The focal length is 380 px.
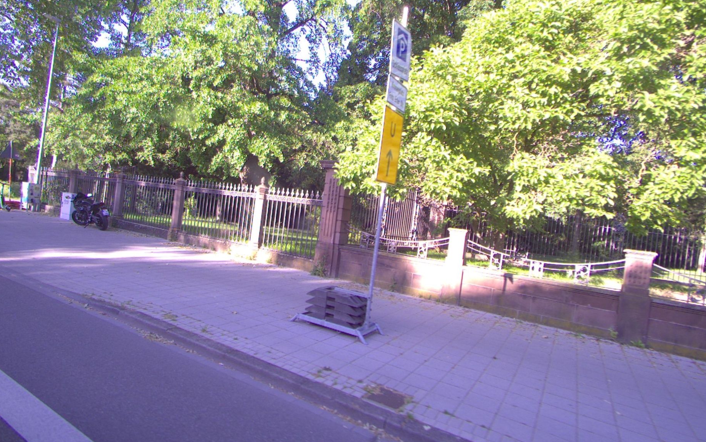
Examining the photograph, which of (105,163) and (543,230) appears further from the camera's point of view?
(105,163)

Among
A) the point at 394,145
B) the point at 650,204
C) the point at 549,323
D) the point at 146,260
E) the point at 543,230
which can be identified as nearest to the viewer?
the point at 394,145

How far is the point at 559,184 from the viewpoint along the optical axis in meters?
6.36

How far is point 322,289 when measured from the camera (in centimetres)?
771

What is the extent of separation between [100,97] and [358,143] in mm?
11468

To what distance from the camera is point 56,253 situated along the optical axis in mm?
8740

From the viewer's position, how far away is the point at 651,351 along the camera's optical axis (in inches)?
234

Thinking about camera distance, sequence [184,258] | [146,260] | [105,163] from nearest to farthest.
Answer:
[146,260]
[184,258]
[105,163]

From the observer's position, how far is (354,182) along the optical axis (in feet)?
24.8

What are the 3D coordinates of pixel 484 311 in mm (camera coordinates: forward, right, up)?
(7338, 2553, -1689)

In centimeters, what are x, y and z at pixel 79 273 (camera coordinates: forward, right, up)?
(717, -522, -96)

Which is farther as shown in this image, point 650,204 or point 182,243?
point 182,243

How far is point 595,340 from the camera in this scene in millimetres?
6160

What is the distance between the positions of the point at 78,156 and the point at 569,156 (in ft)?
78.7

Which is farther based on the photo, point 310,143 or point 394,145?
point 310,143

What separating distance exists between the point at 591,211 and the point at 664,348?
7.61 ft

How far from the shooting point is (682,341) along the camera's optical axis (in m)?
5.86

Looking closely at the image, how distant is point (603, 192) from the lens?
20.3 feet

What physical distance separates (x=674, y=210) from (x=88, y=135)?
76.3 feet

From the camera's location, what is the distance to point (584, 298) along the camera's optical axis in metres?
6.51

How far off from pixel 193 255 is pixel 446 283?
22.4 ft

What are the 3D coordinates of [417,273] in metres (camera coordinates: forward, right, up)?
(8.06, 1.39, -1.07)

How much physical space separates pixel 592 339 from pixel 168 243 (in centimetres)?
1153
